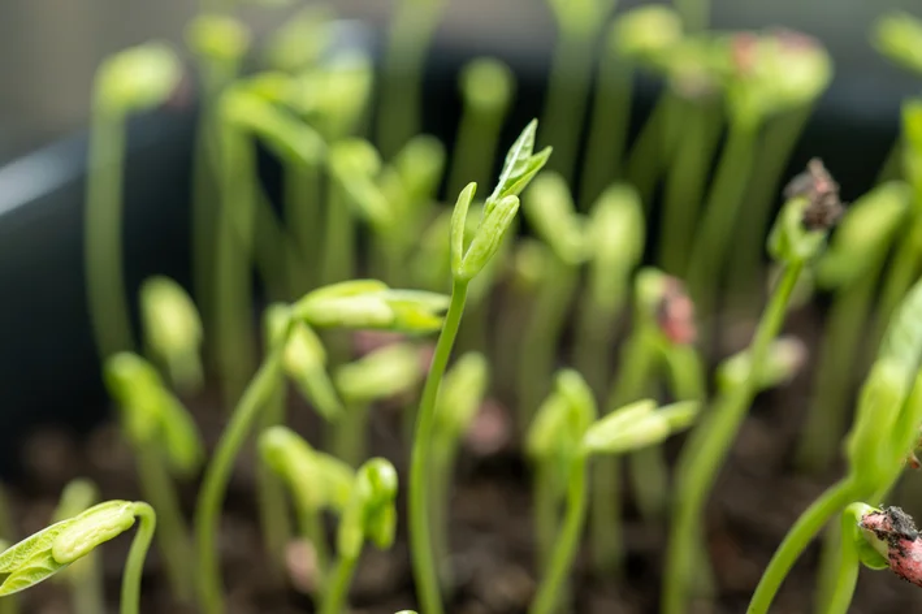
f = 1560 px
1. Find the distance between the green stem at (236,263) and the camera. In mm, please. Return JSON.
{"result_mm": 421}
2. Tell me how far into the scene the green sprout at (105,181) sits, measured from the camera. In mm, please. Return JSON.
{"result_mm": 388}
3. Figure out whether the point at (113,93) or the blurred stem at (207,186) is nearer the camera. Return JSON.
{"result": "point at (113,93)"}
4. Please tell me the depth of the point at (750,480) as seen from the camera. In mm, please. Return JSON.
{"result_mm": 379}
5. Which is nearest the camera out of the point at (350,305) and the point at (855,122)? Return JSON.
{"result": "point at (350,305)"}
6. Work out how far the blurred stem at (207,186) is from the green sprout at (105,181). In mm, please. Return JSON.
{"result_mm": 38}
